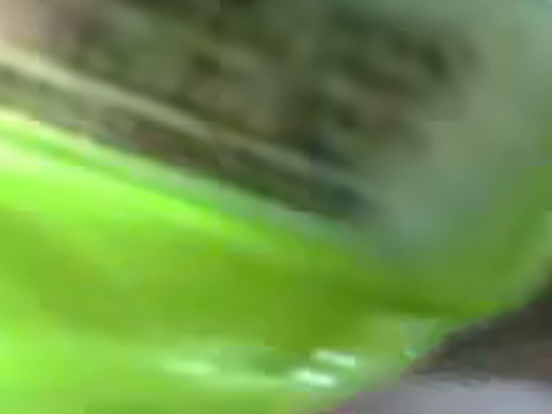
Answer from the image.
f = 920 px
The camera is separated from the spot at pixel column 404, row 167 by 7.0 centimetres.
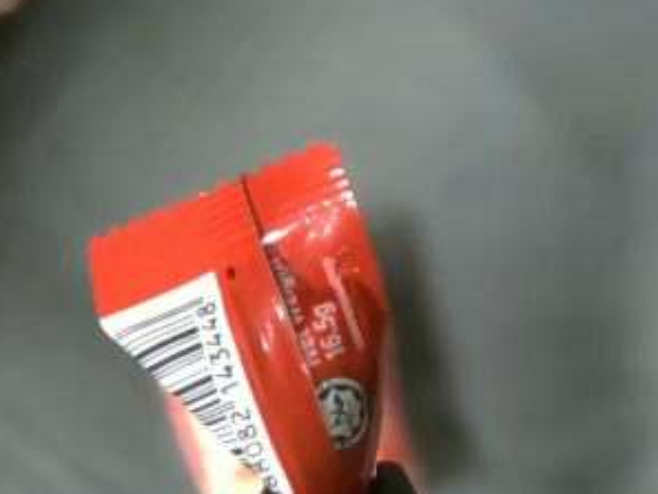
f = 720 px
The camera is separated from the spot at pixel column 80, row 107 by 18.7 centimetres.
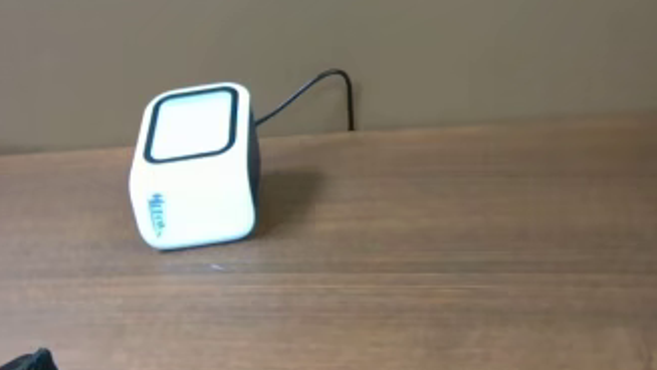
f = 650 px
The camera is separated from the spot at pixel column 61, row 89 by 69.5 centimetres.
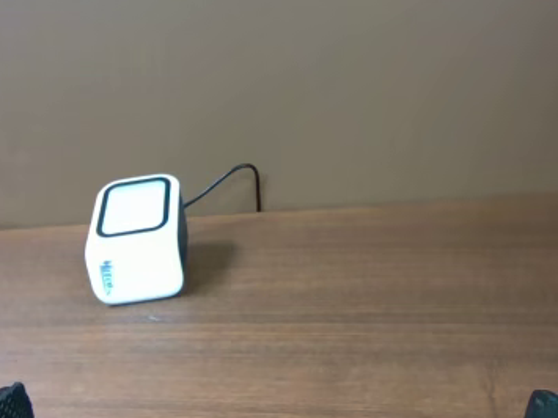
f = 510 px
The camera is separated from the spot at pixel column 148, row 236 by 47.6 centimetres.
